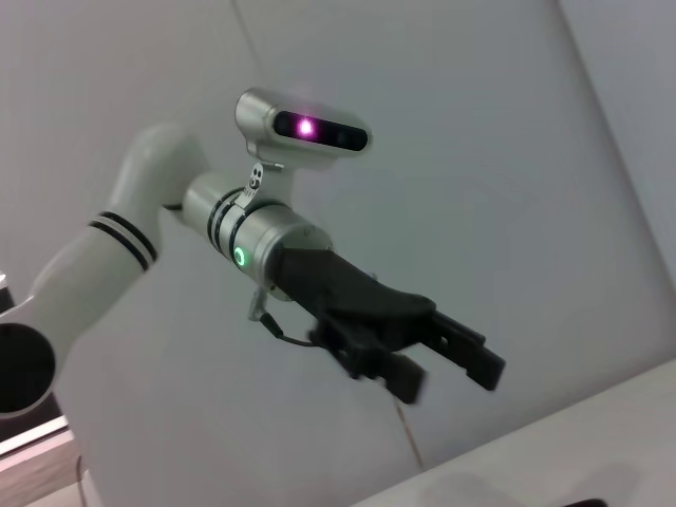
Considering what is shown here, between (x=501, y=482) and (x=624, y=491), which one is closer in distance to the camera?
(x=624, y=491)

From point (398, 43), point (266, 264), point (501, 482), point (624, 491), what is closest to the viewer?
point (266, 264)

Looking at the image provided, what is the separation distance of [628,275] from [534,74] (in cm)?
29.1

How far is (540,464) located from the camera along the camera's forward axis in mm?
689

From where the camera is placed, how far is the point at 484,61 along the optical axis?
0.82m

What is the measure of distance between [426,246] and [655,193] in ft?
0.94

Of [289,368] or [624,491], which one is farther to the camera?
[289,368]

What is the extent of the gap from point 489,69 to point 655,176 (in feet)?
0.79

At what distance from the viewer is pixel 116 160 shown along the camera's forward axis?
0.77 meters

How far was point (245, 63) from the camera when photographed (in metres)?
0.78

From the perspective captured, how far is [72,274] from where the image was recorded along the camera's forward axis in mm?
482

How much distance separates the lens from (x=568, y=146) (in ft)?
2.75

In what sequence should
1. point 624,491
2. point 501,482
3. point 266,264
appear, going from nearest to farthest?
point 266,264, point 624,491, point 501,482

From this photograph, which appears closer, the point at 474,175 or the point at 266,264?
the point at 266,264

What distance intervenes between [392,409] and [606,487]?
289mm

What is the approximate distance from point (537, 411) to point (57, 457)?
3.16m

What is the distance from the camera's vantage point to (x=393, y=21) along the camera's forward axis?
800 mm

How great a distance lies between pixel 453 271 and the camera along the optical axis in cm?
82.2

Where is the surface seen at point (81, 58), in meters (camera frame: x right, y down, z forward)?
(-0.310, -0.232, 0.759)

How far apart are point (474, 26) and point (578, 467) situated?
53.3 cm

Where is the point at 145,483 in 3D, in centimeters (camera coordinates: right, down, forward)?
(-24.1, 27.4, 77.8)

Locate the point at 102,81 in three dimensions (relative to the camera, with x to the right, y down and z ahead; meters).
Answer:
(-0.286, -0.206, 0.762)

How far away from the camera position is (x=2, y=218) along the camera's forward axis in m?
0.75
